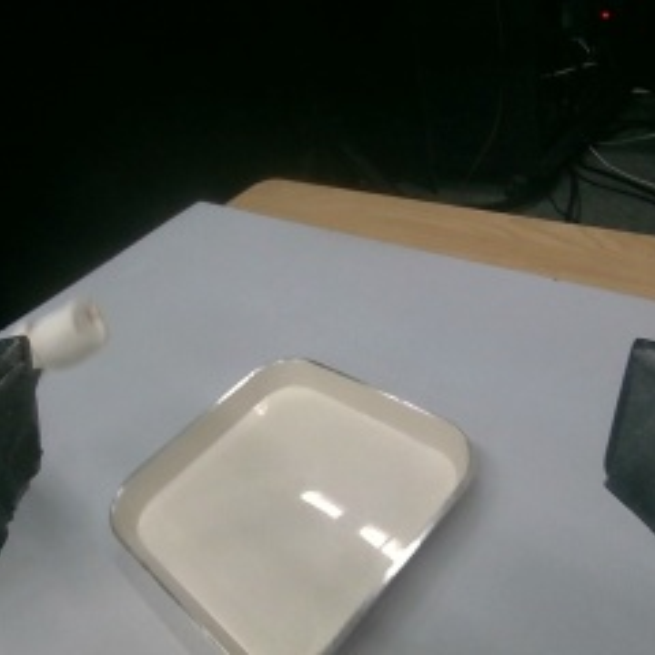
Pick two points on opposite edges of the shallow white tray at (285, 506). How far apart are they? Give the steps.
True size: about 14.9 cm
Edge pixels: (185, 610), (395, 399)
Apparent size = sqrt((395 - 185)^2 + (610 - 399)^2) = 298 px
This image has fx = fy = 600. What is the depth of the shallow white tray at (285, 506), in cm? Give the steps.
Depth = focal length * true size / apparent size = 600 * 14.9 / 298 = 30.0 cm
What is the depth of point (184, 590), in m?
0.280
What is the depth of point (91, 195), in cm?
118.2
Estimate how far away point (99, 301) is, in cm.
55.4
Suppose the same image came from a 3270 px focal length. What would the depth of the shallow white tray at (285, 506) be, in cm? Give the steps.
Depth = focal length * true size / apparent size = 3270 * 14.9 / 298 = 163.5 cm
